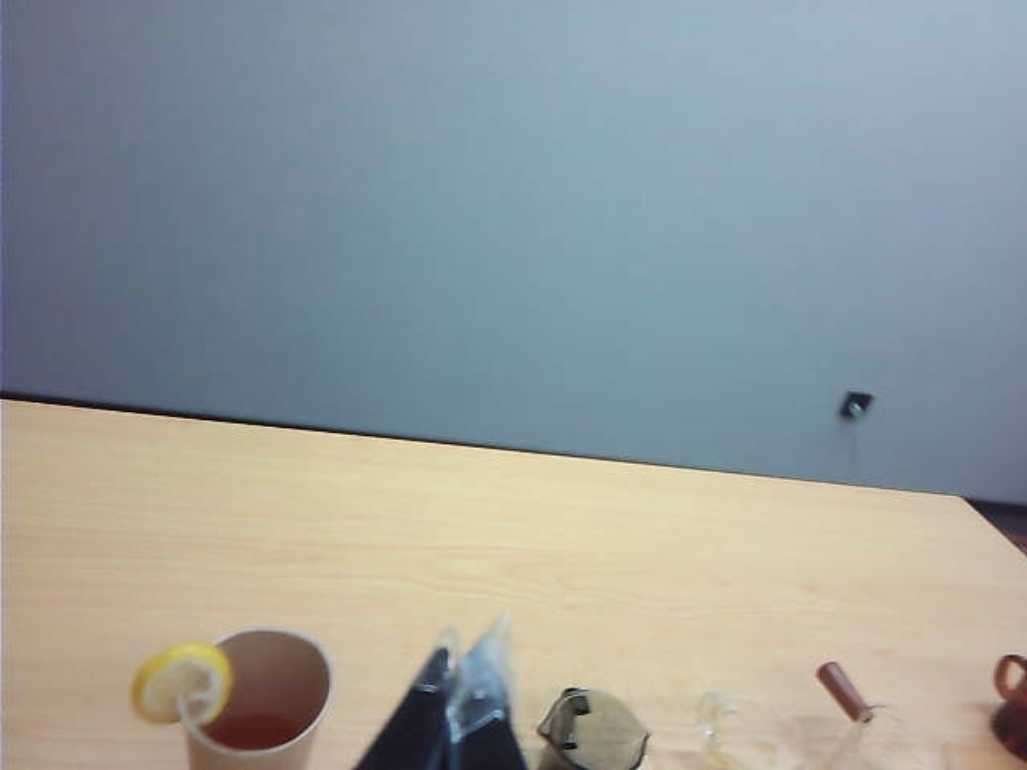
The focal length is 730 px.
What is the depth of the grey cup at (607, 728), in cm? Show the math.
Actual size ≈ 6.8 cm
Edge pixels: (538, 728), (647, 728)
Size in the image = 647 - 538 = 109 px
Depth = focal length * actual size / size in the image = 730 * 6.8 / 109 = 45.5 cm
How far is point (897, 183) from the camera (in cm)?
187.4
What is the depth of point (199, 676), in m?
0.36
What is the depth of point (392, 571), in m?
0.60
